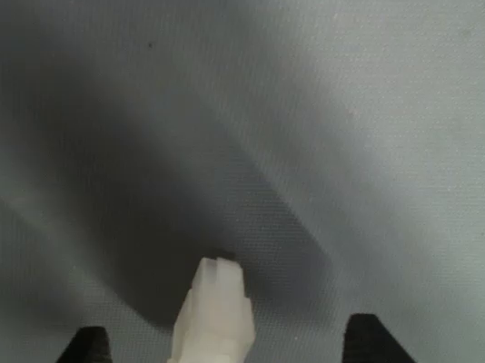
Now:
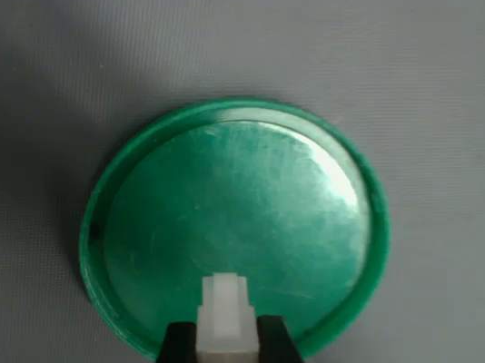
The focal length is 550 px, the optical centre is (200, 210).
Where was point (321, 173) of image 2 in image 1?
out of view
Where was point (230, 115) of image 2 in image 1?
out of view
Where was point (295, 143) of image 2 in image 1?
out of view
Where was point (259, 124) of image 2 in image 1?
out of view
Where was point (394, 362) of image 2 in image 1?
out of view
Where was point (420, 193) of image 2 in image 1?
out of view
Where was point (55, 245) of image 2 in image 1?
out of view
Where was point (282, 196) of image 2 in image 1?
out of view
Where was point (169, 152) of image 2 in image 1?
out of view
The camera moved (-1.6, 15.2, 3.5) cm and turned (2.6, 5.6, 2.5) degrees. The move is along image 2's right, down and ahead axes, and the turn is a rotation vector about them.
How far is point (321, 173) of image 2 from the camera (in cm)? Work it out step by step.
In image 1: out of view, so can't triangulate
Estimated depth ≈ 14.9 cm
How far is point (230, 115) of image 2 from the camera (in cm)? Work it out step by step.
In image 1: out of view, so can't triangulate
Estimated depth ≈ 14.1 cm
